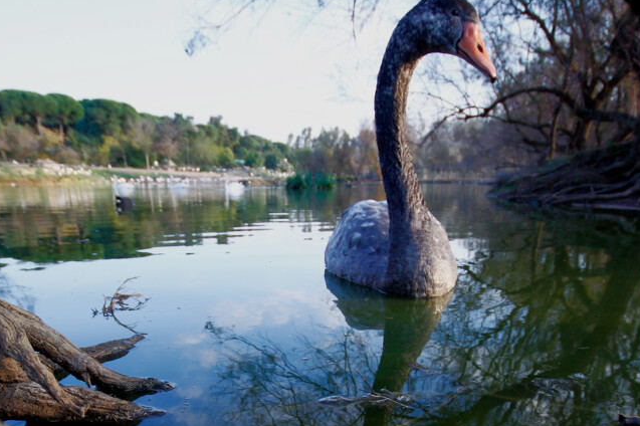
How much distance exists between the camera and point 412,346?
2.31 metres

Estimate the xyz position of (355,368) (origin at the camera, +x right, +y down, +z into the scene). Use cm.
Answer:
(19, 85, 200)

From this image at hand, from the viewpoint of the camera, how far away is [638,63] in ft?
29.2

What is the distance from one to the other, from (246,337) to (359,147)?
52025 mm

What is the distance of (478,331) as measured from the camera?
2.51 m

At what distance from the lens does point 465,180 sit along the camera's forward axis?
50.0 metres

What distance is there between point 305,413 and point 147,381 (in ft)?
2.61

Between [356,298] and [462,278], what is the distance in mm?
1361

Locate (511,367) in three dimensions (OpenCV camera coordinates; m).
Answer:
(1.03, 0.83, 2.00)

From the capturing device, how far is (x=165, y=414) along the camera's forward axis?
153cm

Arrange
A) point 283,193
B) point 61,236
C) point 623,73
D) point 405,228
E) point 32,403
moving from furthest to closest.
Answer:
point 283,193 > point 623,73 > point 61,236 > point 405,228 > point 32,403

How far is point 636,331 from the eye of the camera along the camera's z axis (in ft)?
8.15

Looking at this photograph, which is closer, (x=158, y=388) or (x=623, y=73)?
(x=158, y=388)

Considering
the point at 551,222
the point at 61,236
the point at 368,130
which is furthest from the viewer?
the point at 368,130

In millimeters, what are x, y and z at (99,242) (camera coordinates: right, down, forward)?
(-3409, 460, 5511)

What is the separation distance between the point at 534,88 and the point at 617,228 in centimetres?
680

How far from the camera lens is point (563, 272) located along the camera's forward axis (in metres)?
3.99

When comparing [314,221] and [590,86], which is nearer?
[314,221]

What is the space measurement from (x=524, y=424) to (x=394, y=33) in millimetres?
2958

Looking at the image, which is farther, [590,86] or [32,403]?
[590,86]

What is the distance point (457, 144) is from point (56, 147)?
198ft

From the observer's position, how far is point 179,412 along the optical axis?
155 cm

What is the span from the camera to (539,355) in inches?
84.6
